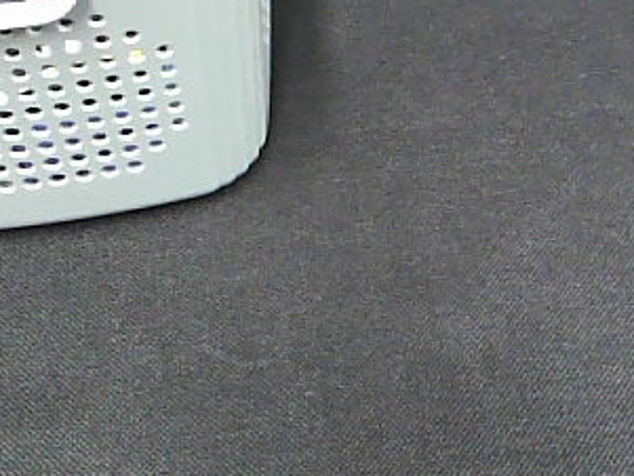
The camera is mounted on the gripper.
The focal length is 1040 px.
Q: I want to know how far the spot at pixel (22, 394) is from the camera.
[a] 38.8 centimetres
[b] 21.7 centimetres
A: a
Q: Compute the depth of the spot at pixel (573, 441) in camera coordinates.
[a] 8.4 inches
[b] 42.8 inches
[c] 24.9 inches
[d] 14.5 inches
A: d
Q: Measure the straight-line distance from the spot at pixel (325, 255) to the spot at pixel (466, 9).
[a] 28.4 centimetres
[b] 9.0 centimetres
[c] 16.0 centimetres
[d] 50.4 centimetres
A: c
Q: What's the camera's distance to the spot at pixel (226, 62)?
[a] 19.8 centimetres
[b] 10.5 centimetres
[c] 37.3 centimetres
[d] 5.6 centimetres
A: c
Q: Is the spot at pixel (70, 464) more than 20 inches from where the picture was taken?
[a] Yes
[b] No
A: b
